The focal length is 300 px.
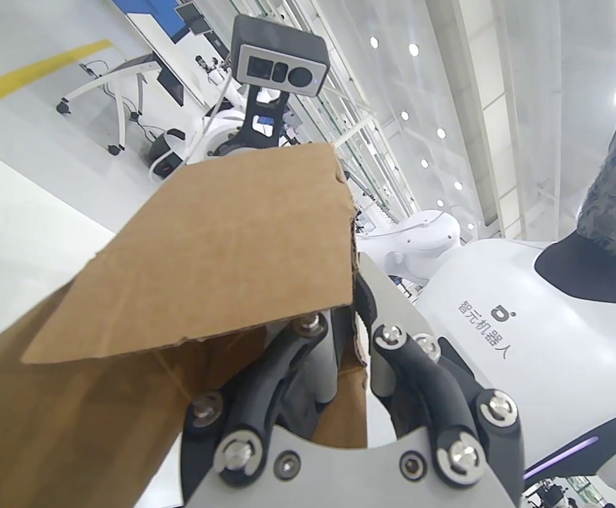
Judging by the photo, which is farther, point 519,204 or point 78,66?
point 519,204

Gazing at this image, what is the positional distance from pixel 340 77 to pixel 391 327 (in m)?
6.70

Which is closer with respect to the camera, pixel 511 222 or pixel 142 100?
pixel 142 100

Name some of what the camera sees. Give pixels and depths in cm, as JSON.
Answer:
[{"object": "carton wall", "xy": [206, 262], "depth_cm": 8.9}]

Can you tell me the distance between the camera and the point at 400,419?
8.2cm

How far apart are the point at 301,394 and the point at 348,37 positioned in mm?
6463

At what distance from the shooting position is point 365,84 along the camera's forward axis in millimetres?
5654

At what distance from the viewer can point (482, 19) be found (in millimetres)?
3455

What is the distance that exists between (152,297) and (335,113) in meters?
6.58

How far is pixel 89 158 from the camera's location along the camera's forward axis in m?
2.00

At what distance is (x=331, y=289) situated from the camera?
7.3 centimetres

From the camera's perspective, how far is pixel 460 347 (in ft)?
1.05

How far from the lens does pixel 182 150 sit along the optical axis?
2508 millimetres

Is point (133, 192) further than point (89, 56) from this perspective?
No

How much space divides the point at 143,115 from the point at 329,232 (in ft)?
11.48

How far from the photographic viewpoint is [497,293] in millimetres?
317

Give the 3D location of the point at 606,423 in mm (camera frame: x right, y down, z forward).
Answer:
(273, 159, 224)

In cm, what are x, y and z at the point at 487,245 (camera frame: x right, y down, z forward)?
(26.1, -1.2, 40.4)
